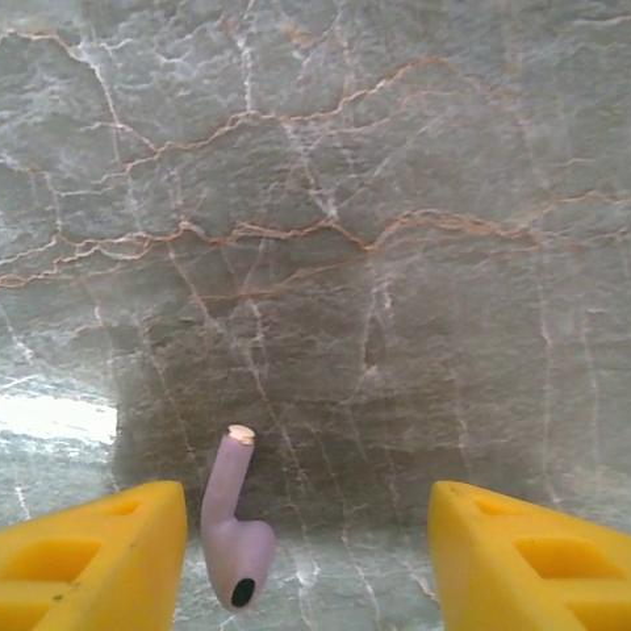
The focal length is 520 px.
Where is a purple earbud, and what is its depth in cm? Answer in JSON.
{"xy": [233, 519], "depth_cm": 9.9}
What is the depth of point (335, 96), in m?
0.088
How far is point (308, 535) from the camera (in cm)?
10.4
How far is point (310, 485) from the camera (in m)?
0.102
